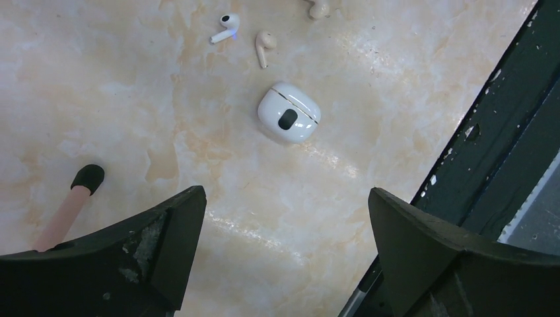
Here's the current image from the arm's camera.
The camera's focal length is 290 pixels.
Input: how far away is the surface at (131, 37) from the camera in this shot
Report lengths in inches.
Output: Around 9.5 in.
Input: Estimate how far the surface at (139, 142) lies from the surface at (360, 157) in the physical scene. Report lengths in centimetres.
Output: Around 21.2 cm.
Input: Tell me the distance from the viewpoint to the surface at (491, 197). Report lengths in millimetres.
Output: Around 315 mm.
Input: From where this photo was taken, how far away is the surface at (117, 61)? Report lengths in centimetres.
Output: Around 24.3 cm.
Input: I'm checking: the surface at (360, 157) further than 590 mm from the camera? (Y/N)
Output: N.
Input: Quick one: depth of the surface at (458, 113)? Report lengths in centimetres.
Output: Around 29.7 cm.
